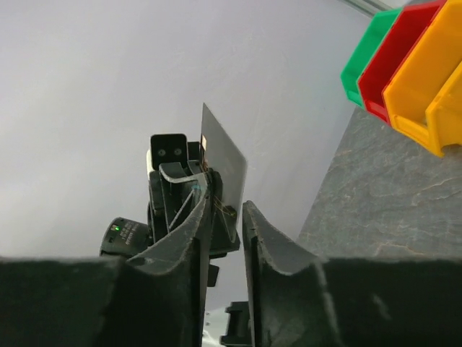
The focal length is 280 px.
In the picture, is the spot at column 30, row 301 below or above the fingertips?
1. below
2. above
1
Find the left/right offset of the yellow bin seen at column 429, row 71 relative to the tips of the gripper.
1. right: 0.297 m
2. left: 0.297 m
1
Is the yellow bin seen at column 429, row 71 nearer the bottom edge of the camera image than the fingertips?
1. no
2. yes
1
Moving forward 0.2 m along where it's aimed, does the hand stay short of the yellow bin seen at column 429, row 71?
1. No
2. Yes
2
